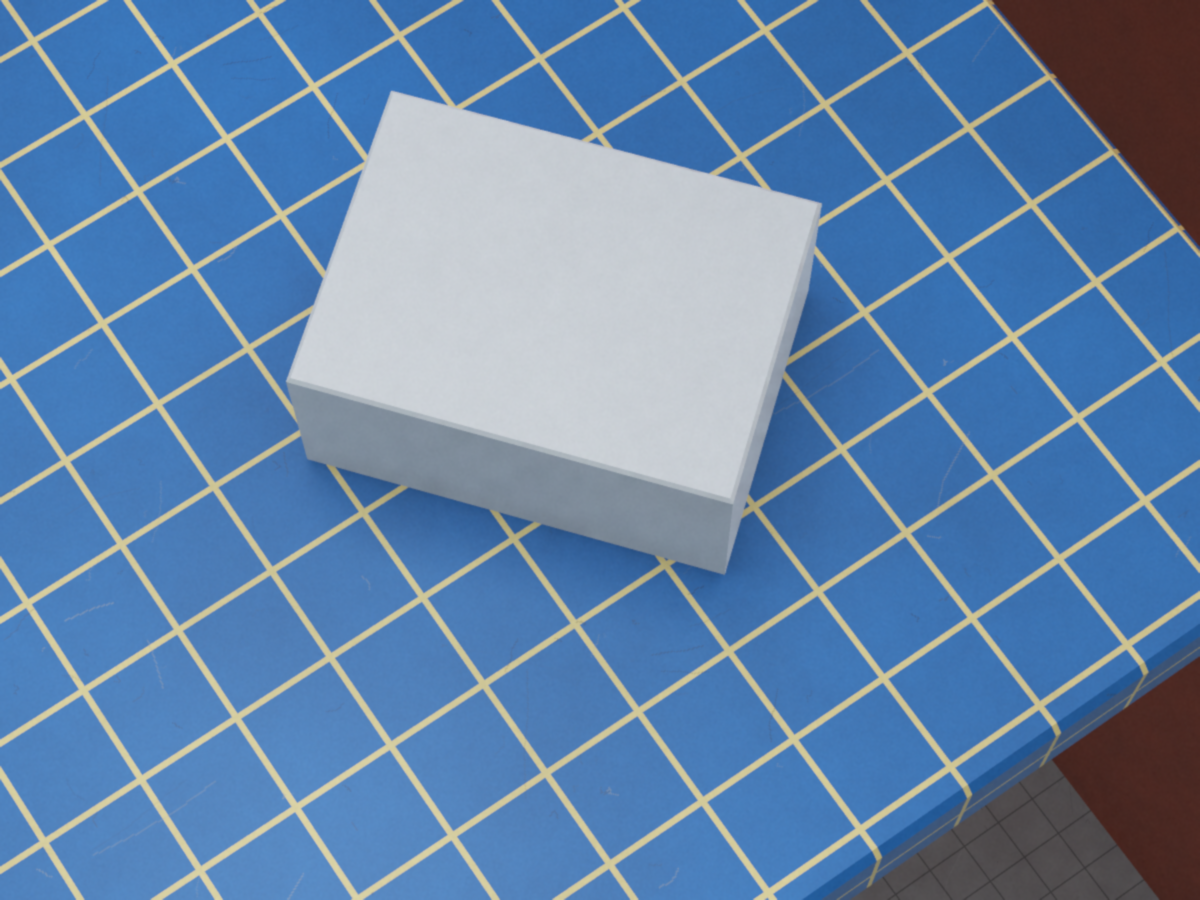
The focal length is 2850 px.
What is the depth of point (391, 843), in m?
0.59
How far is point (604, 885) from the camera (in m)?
0.59
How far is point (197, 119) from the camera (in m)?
0.65
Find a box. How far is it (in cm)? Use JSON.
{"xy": [554, 330], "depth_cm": 58.1}
